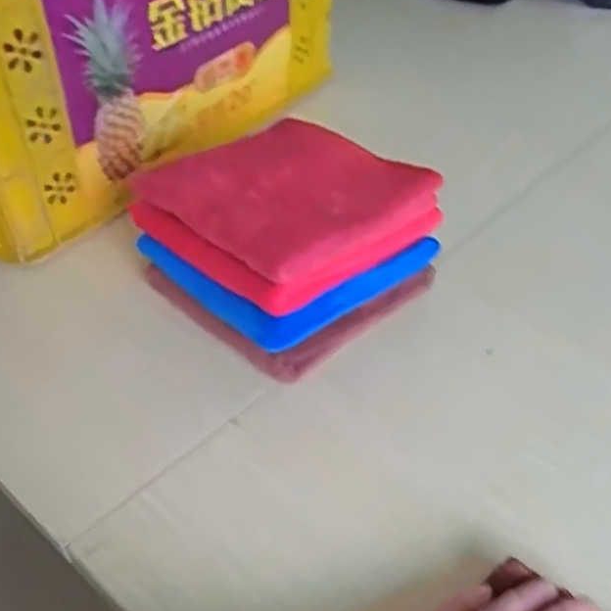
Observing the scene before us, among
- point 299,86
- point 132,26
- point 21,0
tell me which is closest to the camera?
point 21,0

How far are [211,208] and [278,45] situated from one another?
37.6 cm

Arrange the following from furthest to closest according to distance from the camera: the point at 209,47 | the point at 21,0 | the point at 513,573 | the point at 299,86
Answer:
1. the point at 299,86
2. the point at 209,47
3. the point at 21,0
4. the point at 513,573

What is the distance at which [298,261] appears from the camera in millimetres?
471

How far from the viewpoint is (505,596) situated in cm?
38.2

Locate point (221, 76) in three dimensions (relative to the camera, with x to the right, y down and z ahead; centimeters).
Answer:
(-8.3, -22.6, 76.2)

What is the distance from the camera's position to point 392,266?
0.558 m

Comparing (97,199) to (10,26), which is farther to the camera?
(97,199)

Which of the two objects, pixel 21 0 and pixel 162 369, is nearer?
pixel 21 0

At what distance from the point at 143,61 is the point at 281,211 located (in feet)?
0.798

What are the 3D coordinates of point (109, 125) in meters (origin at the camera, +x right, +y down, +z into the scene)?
(-0.172, -0.156, 0.667)

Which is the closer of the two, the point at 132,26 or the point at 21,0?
the point at 21,0

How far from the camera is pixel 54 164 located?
0.644m

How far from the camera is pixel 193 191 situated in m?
0.525

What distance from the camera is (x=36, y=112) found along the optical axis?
605mm

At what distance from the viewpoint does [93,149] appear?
67.0 cm

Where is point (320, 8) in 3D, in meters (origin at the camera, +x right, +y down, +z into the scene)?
(0.017, -0.328, 0.857)

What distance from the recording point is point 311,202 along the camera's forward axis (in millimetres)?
525

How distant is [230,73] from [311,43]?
0.453 feet

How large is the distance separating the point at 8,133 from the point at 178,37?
0.605 ft

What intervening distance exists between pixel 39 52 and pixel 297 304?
29.3 cm

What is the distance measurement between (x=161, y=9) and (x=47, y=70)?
0.399ft

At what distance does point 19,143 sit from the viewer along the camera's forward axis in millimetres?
608
